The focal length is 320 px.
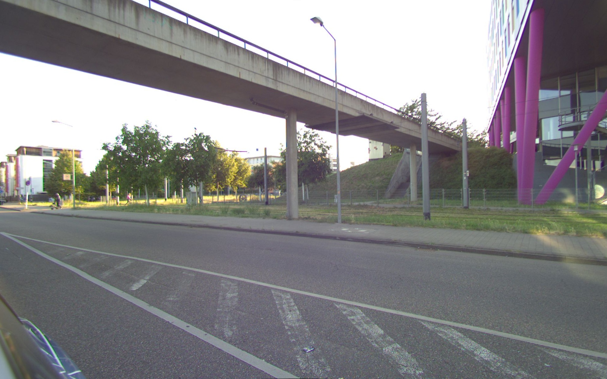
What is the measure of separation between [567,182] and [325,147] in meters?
22.2

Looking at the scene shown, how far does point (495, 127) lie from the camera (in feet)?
153

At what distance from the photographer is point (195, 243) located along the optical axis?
32.2ft

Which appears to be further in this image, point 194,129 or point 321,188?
point 321,188

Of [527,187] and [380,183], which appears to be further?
[380,183]

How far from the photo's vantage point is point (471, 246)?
8321mm

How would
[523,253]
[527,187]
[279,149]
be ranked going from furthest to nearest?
[279,149], [527,187], [523,253]

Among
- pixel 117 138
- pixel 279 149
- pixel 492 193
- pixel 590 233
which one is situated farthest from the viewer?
pixel 279 149

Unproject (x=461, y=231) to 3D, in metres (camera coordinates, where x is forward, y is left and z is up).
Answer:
(11.04, -5.69, -1.47)

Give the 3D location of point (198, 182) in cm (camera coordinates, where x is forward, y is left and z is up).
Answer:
(2599, 826, 45)

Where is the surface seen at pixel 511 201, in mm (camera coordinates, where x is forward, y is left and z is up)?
(27534, -18557, -1134)

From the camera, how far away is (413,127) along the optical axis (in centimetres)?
2701

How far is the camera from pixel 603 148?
27208 millimetres

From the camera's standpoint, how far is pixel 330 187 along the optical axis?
143ft

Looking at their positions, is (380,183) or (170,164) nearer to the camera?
(170,164)

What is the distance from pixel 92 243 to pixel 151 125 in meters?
23.2

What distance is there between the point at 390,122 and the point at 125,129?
2267 cm

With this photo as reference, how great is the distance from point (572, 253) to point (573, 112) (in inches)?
1166

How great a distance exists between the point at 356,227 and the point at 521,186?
66.2 ft

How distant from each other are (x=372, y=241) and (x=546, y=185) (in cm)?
2250

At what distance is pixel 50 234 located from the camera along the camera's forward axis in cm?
1226

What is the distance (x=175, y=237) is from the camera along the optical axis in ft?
37.5

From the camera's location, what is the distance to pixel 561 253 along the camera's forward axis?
729 cm
